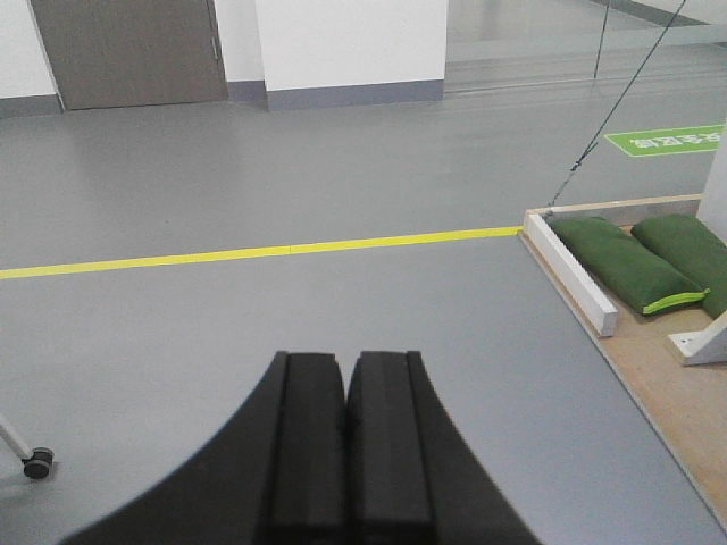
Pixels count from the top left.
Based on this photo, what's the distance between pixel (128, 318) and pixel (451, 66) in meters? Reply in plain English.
That's roughly 2.3 metres.
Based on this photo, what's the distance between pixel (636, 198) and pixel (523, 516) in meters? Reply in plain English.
That's roughly 1.4 metres.
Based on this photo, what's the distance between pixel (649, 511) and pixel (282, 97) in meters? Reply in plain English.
That's roughly 2.5 metres.
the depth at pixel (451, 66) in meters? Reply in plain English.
I'd estimate 3.2 metres.
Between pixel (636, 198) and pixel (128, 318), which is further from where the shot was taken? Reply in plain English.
pixel (636, 198)
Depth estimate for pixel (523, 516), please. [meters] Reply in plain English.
It's about 1.0 metres away.
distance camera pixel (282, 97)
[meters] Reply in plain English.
Somewhere near 3.0 metres.
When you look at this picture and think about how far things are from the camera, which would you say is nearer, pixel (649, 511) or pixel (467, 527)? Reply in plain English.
I'd say pixel (467, 527).
